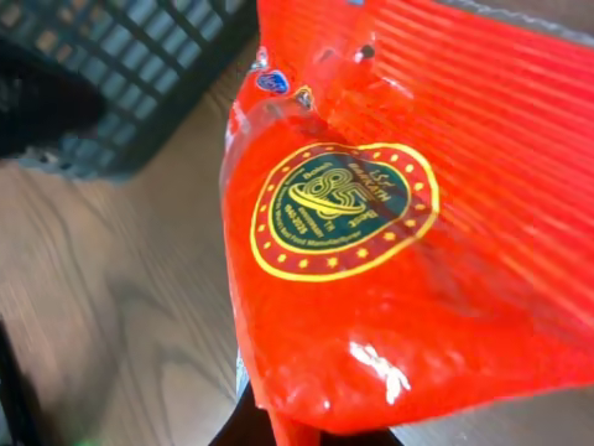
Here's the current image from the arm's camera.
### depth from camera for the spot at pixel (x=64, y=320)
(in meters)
0.457

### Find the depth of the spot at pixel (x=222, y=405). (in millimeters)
334

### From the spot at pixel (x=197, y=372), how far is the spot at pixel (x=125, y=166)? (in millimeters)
245

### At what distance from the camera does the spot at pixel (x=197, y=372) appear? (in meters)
0.355

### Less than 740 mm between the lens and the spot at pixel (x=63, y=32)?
yes

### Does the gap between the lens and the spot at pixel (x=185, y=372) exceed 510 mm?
no

